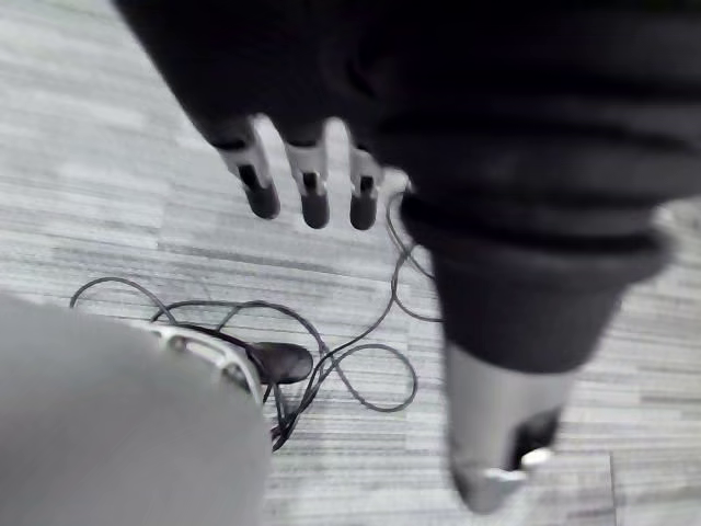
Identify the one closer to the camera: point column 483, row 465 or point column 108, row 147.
Point column 483, row 465
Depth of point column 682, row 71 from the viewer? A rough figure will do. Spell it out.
Six centimetres
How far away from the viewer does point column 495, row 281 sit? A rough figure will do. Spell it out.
Nine centimetres
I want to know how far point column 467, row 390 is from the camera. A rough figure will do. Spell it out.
Twelve centimetres
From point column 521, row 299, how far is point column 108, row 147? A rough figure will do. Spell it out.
Sixty-nine centimetres
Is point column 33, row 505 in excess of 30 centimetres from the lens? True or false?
False
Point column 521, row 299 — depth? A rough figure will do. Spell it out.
Nine centimetres
